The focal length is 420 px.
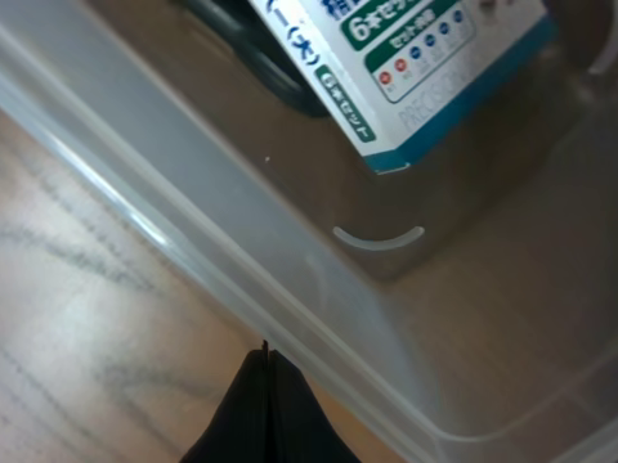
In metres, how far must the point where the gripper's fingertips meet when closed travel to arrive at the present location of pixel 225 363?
0.107

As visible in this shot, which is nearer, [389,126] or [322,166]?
[389,126]

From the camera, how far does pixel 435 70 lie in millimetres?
133

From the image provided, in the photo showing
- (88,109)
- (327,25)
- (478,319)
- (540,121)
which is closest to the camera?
(327,25)

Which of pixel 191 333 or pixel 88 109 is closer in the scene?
pixel 88 109

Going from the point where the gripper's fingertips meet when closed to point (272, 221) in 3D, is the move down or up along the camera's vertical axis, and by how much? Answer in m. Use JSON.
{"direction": "up", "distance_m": 0.039}

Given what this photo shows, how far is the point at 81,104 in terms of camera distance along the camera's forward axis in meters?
0.156

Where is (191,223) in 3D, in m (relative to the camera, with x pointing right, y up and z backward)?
(-0.051, 0.004, -0.174)

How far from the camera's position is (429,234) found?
0.627ft

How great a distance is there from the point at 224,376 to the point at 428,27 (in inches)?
6.47

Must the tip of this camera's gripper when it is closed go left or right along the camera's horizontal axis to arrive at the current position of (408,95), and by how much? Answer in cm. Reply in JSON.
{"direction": "right", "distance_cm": 4.1}

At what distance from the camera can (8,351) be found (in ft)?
0.580

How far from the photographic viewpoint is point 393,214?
186mm

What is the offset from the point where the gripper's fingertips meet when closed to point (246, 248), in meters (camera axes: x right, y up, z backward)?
(-0.018, 0.027, -0.086)

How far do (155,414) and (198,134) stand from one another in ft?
0.442

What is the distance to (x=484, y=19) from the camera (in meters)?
0.133

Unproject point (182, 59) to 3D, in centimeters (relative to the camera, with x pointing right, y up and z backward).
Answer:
(-4.9, 6.7, -15.7)

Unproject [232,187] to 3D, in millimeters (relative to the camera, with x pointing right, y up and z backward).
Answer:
(-32, 19, -173)

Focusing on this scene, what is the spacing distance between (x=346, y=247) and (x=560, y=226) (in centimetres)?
9.8

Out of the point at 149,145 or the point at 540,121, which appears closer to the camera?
the point at 149,145

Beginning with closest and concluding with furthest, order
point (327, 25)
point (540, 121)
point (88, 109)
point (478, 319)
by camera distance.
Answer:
point (327, 25)
point (88, 109)
point (540, 121)
point (478, 319)

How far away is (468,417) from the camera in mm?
218

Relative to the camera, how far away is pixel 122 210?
0.555 ft

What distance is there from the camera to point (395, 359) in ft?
0.672

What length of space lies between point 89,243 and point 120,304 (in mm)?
30

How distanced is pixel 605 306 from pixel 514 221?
6.6cm

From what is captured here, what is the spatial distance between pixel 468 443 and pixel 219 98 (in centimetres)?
20.7
